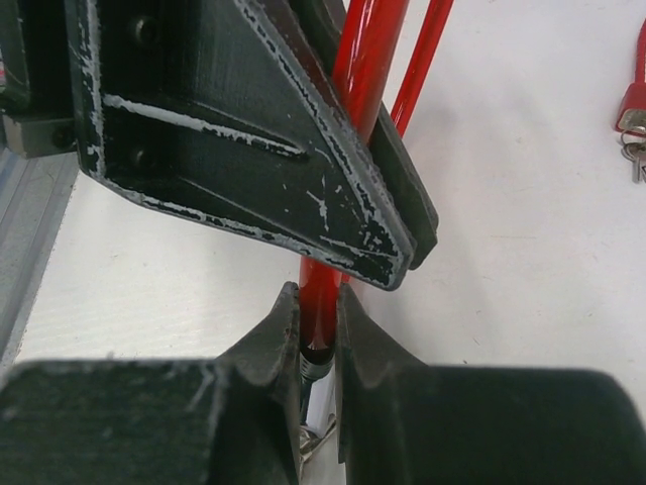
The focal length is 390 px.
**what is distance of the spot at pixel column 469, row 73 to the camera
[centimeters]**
30.0 centimeters.

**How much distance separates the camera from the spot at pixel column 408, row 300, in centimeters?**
20.2 centimeters.

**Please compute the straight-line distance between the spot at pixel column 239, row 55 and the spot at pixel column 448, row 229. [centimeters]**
16.9 centimeters.

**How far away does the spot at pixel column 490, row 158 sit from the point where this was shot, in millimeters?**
250 millimeters.

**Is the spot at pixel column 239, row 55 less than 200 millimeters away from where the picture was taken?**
Yep.

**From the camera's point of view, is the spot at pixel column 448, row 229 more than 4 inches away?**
Yep.

